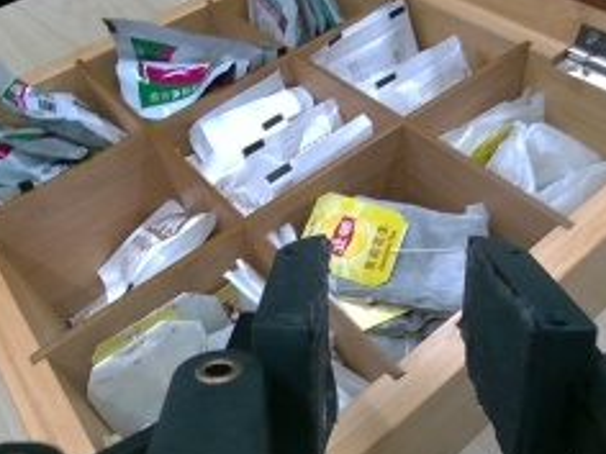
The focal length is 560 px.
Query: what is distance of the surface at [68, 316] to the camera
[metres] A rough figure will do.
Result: Around 0.24 m.
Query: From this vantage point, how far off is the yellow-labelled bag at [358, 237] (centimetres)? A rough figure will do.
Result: Maybe 18 cm.
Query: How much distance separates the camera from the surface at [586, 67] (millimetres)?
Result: Somewhere near 211 mm.
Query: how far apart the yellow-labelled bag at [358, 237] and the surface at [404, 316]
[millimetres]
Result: Roughly 30 mm.
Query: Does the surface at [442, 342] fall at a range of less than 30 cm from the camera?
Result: yes
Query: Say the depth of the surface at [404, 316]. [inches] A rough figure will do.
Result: Maybe 7 in.
